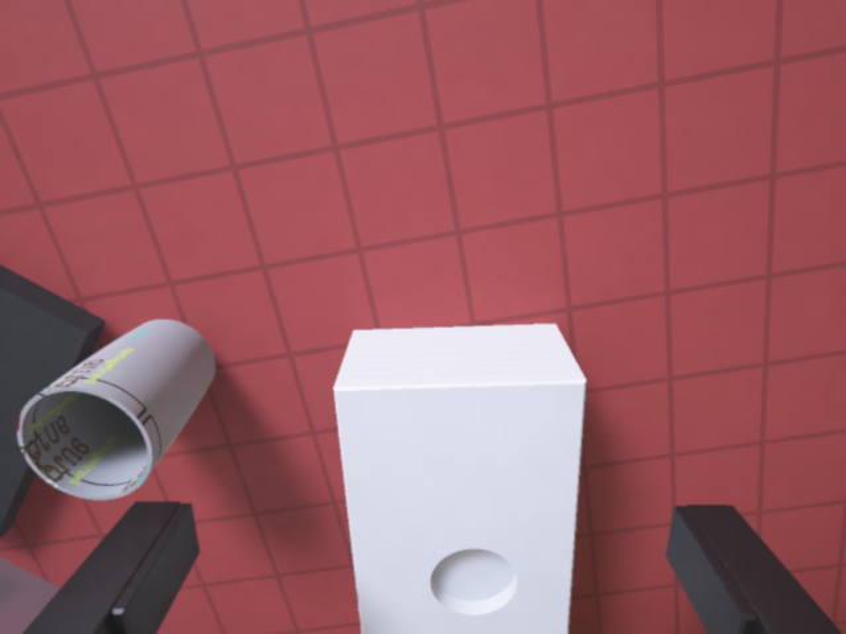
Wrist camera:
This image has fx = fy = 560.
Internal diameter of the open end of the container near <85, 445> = 2.8 cm
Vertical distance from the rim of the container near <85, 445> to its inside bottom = 4.2 cm
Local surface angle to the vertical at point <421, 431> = 90 degrees
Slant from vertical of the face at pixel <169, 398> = 1 degree
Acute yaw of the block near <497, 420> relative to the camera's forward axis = 5 degrees
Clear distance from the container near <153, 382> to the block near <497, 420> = 4.1 cm
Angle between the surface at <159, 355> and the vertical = 2 degrees
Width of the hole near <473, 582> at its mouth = 2.4 cm
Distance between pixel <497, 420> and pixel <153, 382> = 8.3 cm
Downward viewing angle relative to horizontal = 69 degrees
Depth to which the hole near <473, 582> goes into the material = 0.5 cm
